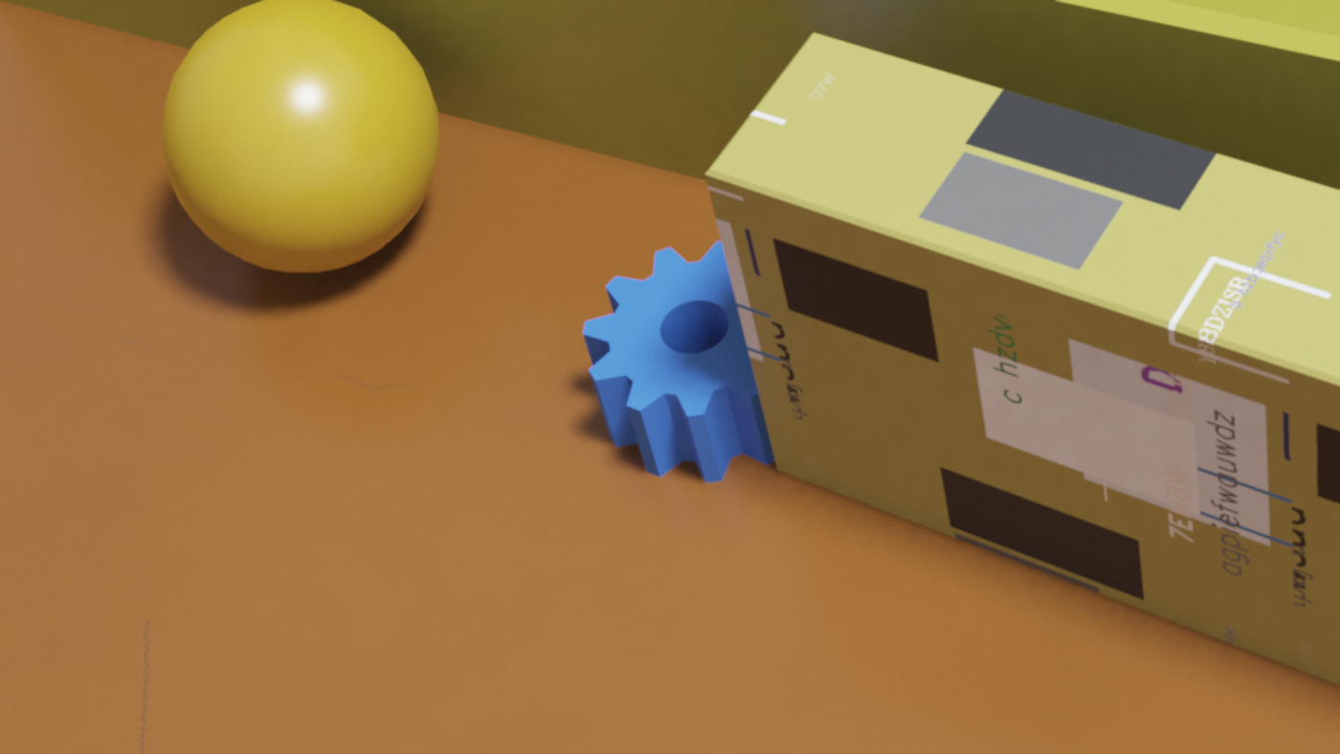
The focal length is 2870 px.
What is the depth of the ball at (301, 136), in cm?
57.4
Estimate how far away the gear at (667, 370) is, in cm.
54.8
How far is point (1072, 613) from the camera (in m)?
0.52
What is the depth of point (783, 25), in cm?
55.1
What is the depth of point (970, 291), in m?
0.47
